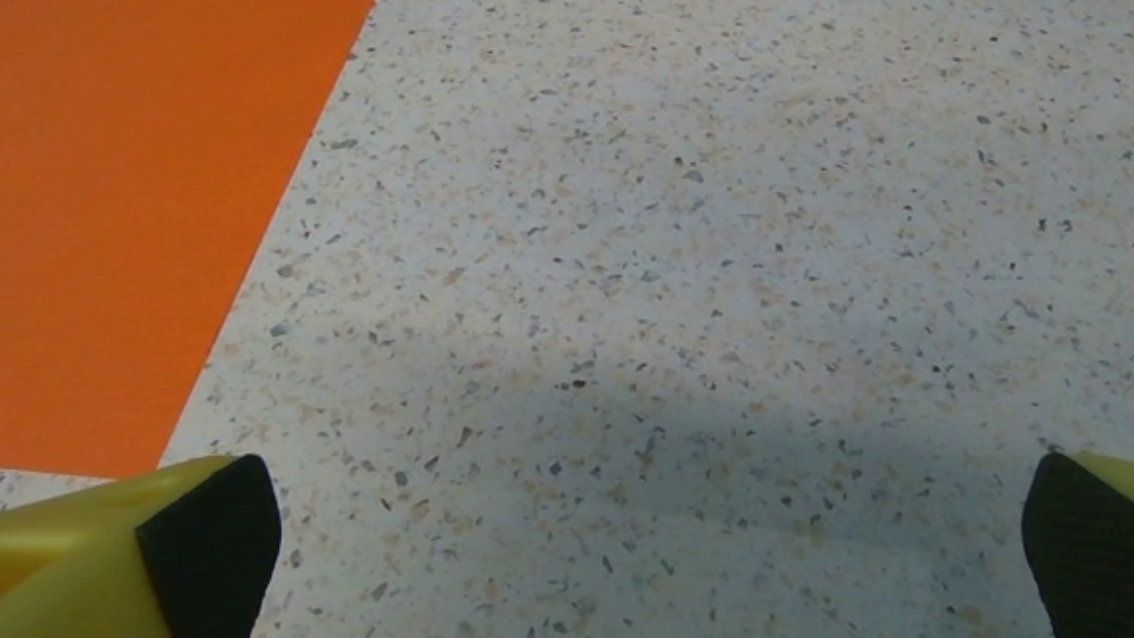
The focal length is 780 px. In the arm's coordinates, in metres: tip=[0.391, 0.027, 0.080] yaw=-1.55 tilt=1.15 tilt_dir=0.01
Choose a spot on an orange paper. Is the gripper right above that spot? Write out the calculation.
Orange paper: pixel (169, 66)
Going straight down, the gripper lands at: (641, 627)
Error right in the image: about -0.149 m
Error up in the image: about 0.160 m
Image right, in the arm's axes = (cos(yaw), sin(yaw)) = (cos(-1.55), sin(-1.55)) = (0.021, -1.000)
Image up, in the arm's axes = (-sin(yaw), cos(yaw)) = (1.000, 0.021)
Move = error right * image right + error up * image up = -0.149 * (0.021, -1.000) + 0.160 * (1.000, 0.021) = (0.157, 0.152) m
Goal = tip + move = (0.391, 0.027) + (0.157, 0.152) = (0.548, 0.179) m
Length of the move = sqrt(0.157^2 + 0.152^2) = 0.219 m
Lined up (within 0.02 m)? 0.219 >= 0.02, so no
